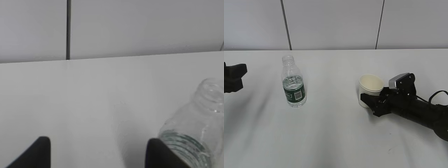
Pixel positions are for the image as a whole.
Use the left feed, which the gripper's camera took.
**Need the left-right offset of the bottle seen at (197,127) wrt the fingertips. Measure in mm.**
84 millimetres to the right to line up with the bottle seen at (197,127).

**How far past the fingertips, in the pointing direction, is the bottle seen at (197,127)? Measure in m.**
I'd say 0.082 metres.

